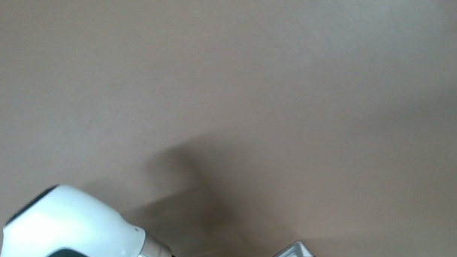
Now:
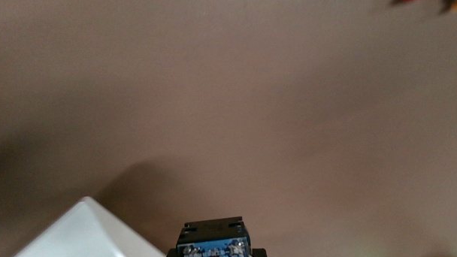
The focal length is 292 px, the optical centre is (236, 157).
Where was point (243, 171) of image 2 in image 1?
[327, 178]
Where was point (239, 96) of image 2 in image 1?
[322, 115]
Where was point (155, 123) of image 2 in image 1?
[256, 136]
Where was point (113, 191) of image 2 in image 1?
[223, 189]
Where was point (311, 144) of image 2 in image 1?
[390, 156]
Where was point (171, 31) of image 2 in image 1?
[271, 69]
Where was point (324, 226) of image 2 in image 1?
[410, 239]
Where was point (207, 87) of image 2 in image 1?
[296, 108]
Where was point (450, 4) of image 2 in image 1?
out of view
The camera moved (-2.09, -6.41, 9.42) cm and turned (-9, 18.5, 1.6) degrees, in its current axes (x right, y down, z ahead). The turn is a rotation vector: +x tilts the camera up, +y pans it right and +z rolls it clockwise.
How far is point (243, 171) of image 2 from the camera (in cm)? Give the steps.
In image 1: (327, 178)
Lens distortion: small
With the camera's turn undone = (327, 178) rotated by (9, -18.5, -1.6) degrees = (230, 131)
Disparity in y = 131 − 171 = -40 px
Pixels from centre = 131 − 157 = -26 px
Depth = (focal length × move down − pixels from centre × move ahead) / disparity = (292 × (-6.41) − (-26) × 9.42) / (-40) = (-1871.72 − (-244.92)) / (-40) = -1626.8 / (-40) = 40.7 cm
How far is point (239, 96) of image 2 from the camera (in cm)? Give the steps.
In image 1: (322, 115)
Lens distortion: small
With the camera's turn undone = (322, 115) rotated by (9, -18.5, -1.6) degrees = (225, 68)
Disparity in y = 68 − 96 = -28 px
Pixels from centre = 68 − 157 = -89 px
Depth = (focal length × move down − pixels from centre × move ahead) / disparity = (292 × (-6.41) − (-89) × 9.42) / (-28) = (-1871.72 − (-838.38)) / (-28) = -1033.34 / (-28) = 36.9 cm
